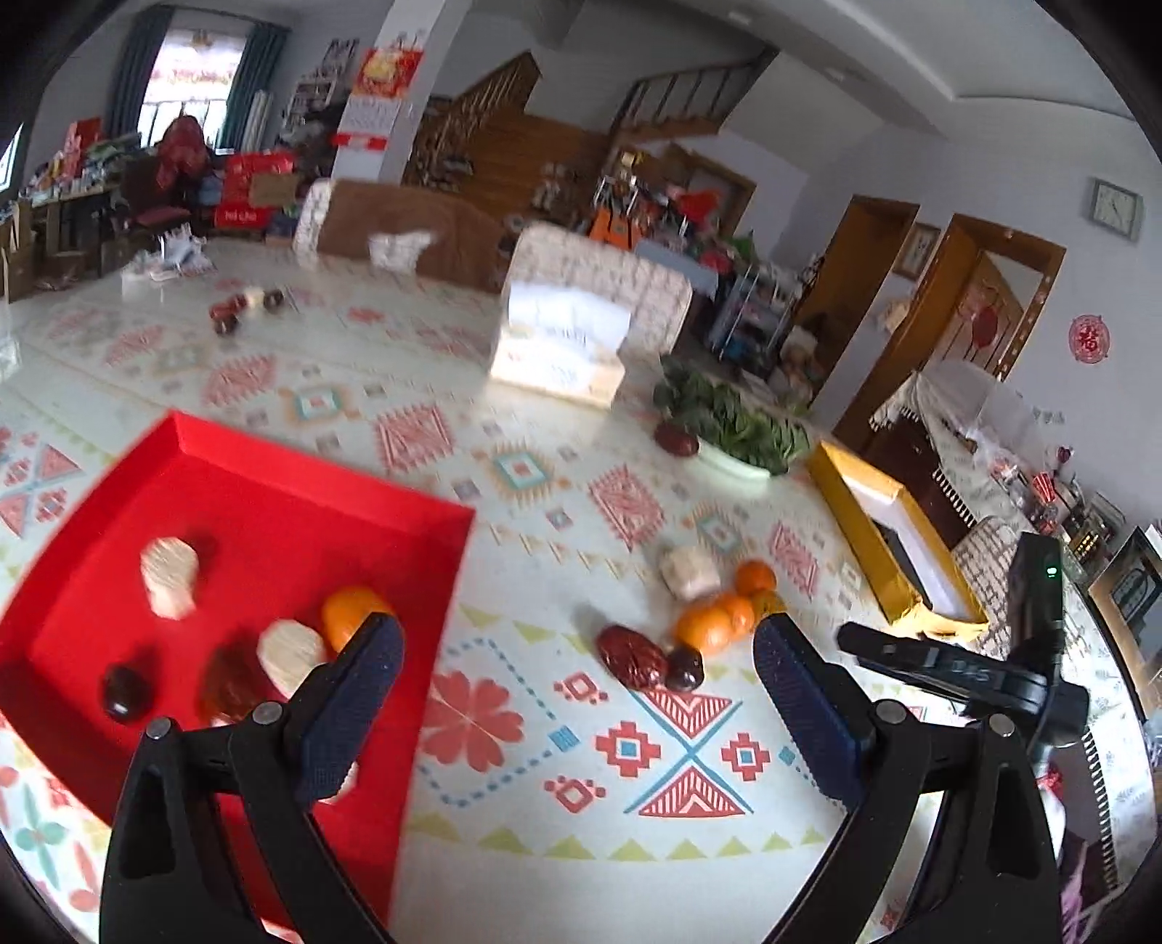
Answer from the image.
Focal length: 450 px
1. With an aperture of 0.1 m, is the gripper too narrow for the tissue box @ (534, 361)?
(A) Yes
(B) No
B
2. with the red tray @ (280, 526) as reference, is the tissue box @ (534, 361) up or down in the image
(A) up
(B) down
A
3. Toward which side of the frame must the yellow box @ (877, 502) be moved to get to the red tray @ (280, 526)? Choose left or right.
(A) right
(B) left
B
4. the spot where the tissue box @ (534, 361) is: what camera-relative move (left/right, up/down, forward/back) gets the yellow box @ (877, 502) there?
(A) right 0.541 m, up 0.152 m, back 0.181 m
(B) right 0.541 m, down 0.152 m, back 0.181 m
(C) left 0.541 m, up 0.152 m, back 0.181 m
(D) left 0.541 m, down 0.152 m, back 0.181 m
C
